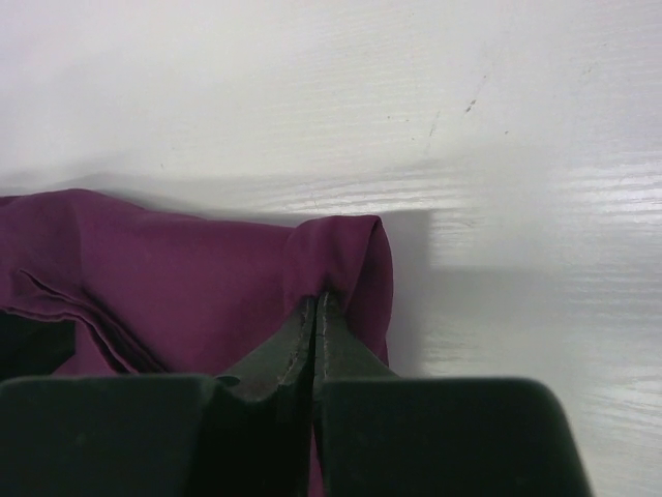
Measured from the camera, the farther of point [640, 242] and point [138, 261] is point [138, 261].
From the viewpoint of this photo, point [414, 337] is 19.0 centimeters away.
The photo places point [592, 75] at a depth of 15.0 centimeters.
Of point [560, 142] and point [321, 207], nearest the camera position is point [560, 142].
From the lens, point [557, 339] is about 16.5 centimeters away.
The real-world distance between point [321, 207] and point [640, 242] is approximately 13.2 centimeters.
